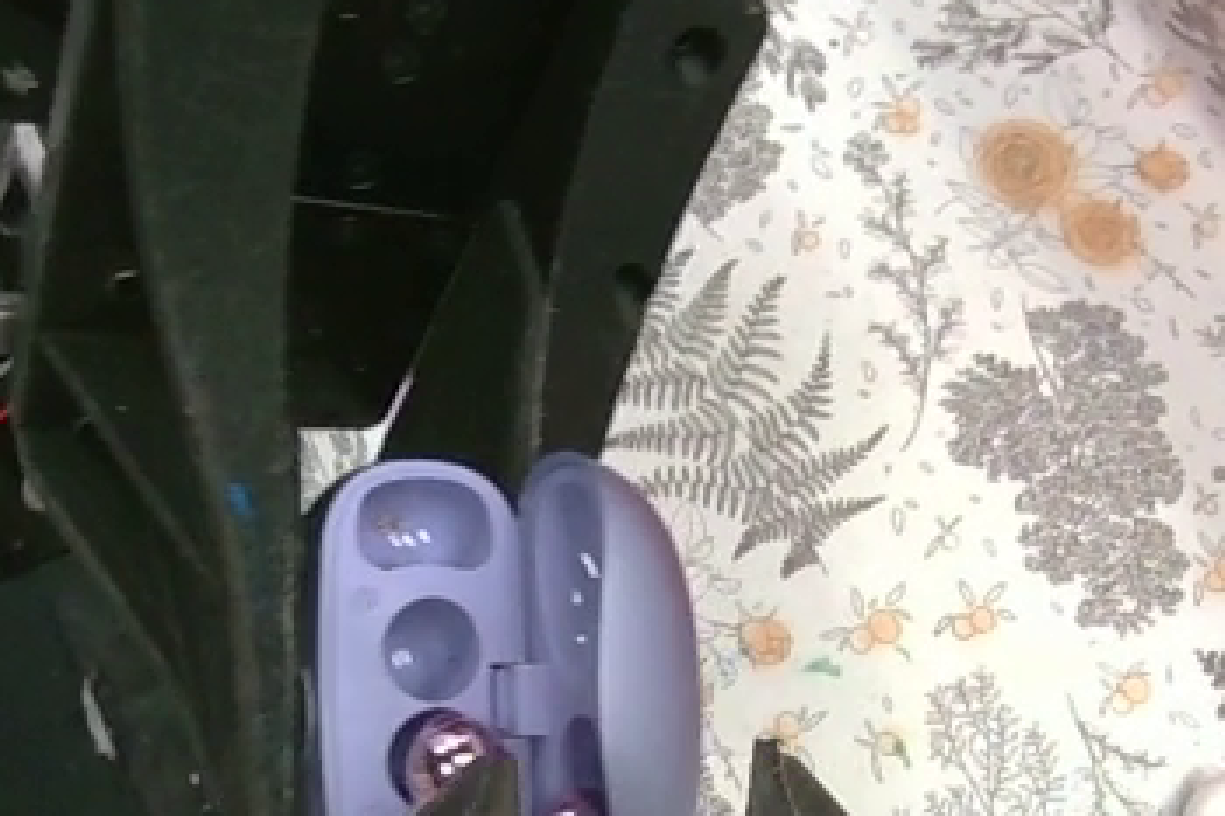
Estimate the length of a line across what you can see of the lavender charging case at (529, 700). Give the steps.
Real size ≈ 4.8 cm
Edge pixels: (312, 696), (700, 704)
Size in the image = √((700 − 312)² + (704 − 696)²) = 388 px
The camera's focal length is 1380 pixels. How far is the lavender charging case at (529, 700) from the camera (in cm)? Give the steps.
Depth = focal length × real size ÷ size in the image = 1380 × 4.8 ÷ 388 = 17.1 cm
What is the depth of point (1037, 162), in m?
0.549
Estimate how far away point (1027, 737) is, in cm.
50.0
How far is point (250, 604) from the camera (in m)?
0.170
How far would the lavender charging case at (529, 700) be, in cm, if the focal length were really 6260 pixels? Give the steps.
Depth = focal length × real size ÷ size in the image = 6260 × 4.8 ÷ 388 = 77.4 cm
